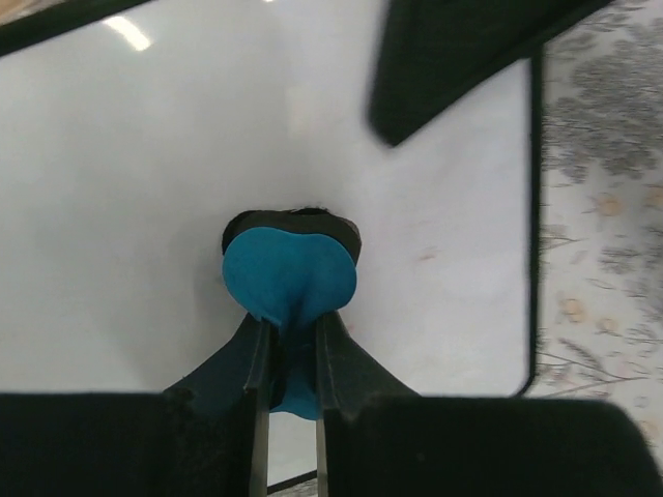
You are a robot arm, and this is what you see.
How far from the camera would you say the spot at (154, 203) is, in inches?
It's about 4.6 in away.
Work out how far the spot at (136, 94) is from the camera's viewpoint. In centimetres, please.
About 10.0 cm from the camera.
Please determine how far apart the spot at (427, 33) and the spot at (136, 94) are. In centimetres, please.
Somewhere around 6.8 cm.
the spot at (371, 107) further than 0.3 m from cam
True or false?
False
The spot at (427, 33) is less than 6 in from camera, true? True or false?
True
